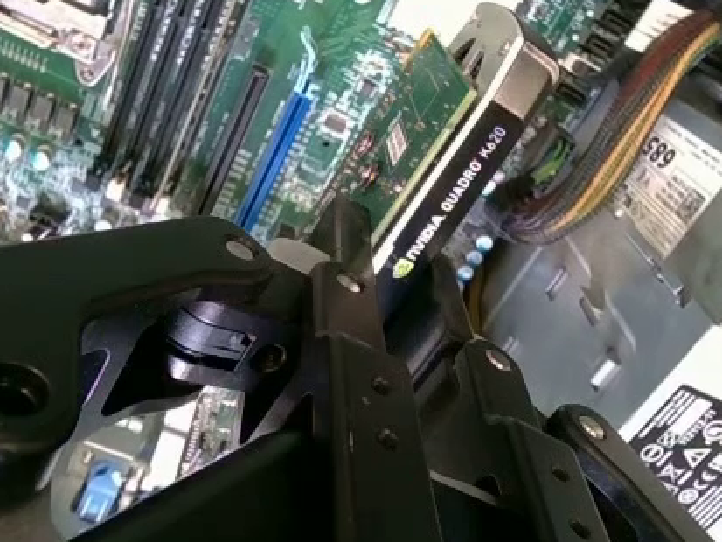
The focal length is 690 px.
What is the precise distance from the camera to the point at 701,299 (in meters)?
0.208

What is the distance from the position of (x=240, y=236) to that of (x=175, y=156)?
21.8 centimetres

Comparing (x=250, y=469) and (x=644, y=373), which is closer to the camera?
(x=250, y=469)

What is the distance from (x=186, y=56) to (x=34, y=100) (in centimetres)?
7.2

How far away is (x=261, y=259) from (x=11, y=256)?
40mm

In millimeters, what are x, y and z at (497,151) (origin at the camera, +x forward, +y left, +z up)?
(129, -25, 22)

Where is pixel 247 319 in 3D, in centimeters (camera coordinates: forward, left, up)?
(10.9, 1.8, -0.8)

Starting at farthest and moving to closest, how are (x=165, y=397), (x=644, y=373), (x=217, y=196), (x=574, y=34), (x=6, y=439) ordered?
(x=217, y=196) → (x=574, y=34) → (x=644, y=373) → (x=165, y=397) → (x=6, y=439)

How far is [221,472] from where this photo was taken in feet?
0.249

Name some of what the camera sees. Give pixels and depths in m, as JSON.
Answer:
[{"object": "gpu", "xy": [451, 163], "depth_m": 0.129}]

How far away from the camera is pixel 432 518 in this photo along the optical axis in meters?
0.074

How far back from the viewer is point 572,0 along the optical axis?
29.1cm

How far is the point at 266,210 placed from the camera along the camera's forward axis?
33.1cm

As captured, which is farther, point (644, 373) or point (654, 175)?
point (654, 175)

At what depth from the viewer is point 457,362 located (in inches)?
5.03

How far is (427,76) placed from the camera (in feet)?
0.490

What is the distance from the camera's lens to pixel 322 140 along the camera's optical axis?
31.7 centimetres
